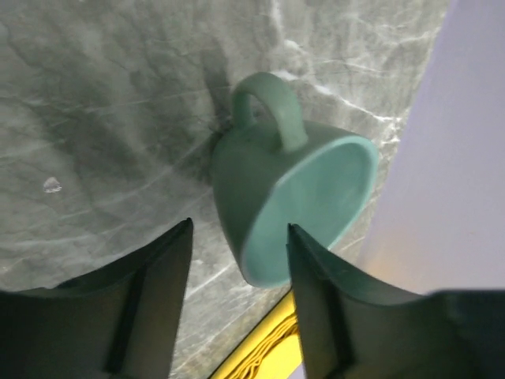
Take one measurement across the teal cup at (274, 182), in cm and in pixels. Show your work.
Physical size ≈ 6.2 cm
Opposite edges: (230, 247), (316, 122)
Size in pixels = √((316 − 230)² + (247 − 122)²) = 152 px
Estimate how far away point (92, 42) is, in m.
0.102
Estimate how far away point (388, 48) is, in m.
0.205
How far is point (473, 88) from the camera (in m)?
0.237
